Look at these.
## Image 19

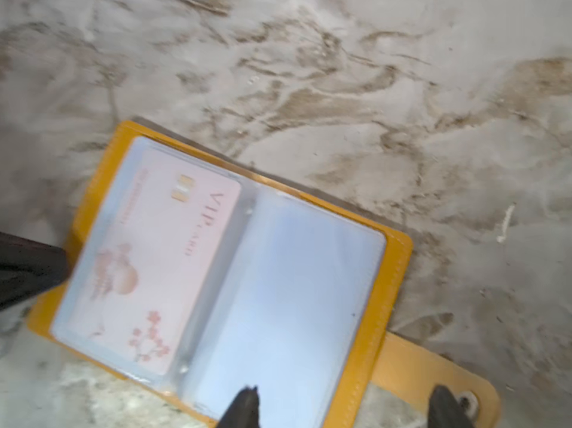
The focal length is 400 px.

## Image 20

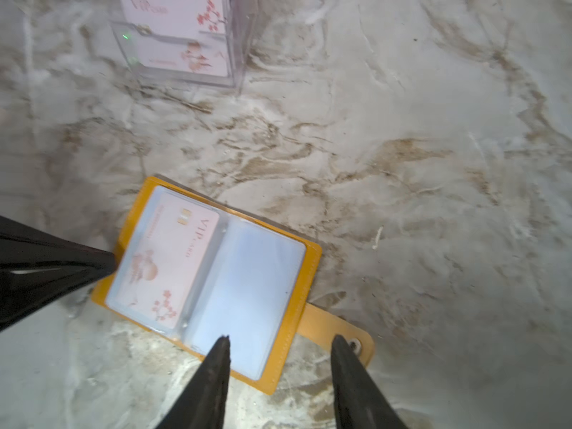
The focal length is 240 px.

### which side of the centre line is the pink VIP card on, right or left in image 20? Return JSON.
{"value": "left"}

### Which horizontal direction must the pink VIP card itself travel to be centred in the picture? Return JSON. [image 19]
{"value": "right"}

